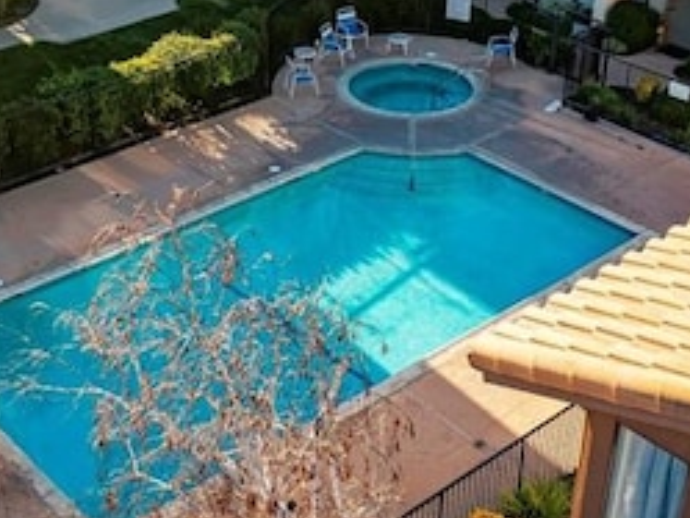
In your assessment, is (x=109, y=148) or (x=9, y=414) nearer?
(x=9, y=414)

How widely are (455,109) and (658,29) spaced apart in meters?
5.70

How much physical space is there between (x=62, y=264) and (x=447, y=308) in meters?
7.05

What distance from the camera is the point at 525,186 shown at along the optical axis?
84.4 ft

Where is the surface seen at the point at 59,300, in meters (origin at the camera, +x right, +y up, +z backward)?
(-5.10, -0.74, -22.11)

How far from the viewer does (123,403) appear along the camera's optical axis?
11.7 metres

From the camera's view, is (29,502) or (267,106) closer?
(29,502)

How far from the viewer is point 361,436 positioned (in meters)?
13.6

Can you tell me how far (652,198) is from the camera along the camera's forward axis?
82.2ft

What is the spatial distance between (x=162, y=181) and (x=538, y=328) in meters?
17.0

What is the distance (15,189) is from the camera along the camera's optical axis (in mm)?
24858

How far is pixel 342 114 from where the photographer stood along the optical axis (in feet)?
91.8

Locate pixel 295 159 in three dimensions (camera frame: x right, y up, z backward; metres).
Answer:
(-1.06, 2.11, -26.24)

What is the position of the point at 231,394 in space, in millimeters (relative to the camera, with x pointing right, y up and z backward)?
(-1055, -1254, -11557)

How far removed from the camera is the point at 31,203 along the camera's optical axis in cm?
2445

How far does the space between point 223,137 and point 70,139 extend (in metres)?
3.38

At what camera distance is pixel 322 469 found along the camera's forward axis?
11521mm

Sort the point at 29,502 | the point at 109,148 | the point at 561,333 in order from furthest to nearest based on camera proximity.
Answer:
the point at 109,148, the point at 29,502, the point at 561,333

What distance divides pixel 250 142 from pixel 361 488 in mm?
14026

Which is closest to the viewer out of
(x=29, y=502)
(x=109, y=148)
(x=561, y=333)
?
(x=561, y=333)

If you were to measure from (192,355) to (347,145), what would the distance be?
12297 millimetres

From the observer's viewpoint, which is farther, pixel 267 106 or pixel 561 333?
pixel 267 106

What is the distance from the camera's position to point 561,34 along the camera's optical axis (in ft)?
99.7
